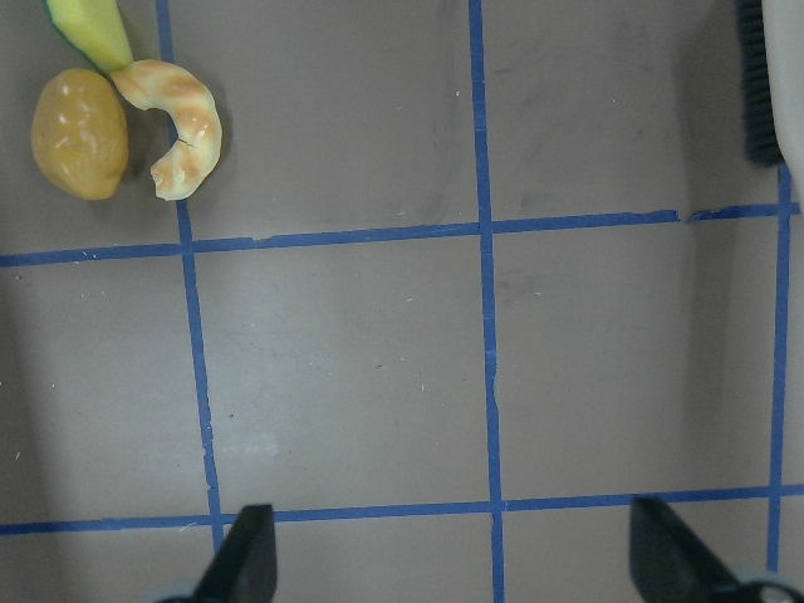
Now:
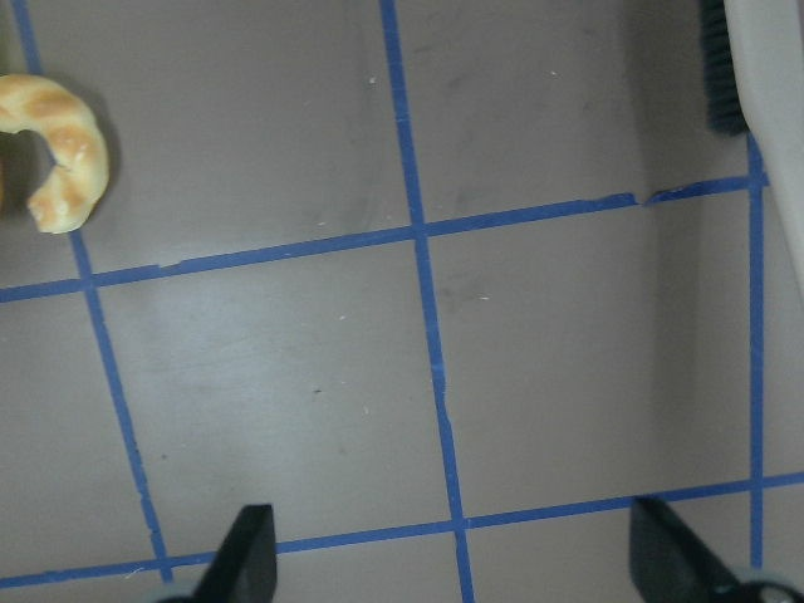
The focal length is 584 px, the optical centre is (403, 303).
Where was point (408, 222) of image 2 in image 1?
[477, 219]
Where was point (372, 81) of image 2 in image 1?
[457, 94]
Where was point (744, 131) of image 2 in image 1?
[777, 162]
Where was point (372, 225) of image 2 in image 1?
[445, 219]
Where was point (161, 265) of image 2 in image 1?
[254, 238]
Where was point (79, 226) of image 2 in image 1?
[188, 196]
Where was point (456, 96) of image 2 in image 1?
[529, 113]
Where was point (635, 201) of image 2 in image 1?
[677, 218]
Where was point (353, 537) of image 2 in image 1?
[396, 509]
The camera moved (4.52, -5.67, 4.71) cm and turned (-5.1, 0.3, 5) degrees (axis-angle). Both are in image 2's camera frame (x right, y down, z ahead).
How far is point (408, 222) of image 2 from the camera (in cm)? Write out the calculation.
Same point in image 1: (477, 219)
Lens distortion: small
Corrected for the turn = (477, 219) rotated by (5.1, -0.3, -5) degrees = (465, 159)
Shift in y = 159 - 222 = -63 px
Pixels from centre = 159 - 303 = -144 px
Depth = (focal length × move down - pixels from centre × move ahead) / shift = (584 × (-5.67) - (-144) × 4.71) / (-63) = (-3311.28 - (-678.24)) / (-63) = -2633.04 / (-63) = 41.8 cm
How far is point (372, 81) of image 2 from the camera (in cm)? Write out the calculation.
Same point in image 1: (457, 94)
Lens distortion: small
Corrected for the turn = (457, 94) rotated by (5.1, -0.3, -5) degrees = (434, 29)
Shift in x = 434 - 372 = 62 px
Pixels from centre = 434 - 403 = 31 px
Depth = (focal length × move right - pixels from centre × move ahead) / shift = (584 × 4.52 - 31 × 4.71) / 62 = (2639.68 - 146.01) / 62 = 2493.67 / 62 = 40.2 cm
